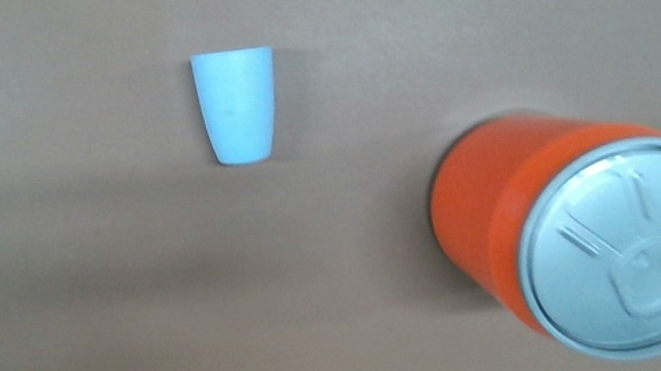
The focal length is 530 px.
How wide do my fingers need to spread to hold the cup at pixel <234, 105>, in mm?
70
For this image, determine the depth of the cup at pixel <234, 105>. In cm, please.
48.3
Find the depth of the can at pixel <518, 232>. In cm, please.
38.4
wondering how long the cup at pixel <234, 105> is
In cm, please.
10.5
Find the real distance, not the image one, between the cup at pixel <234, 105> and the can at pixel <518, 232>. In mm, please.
261
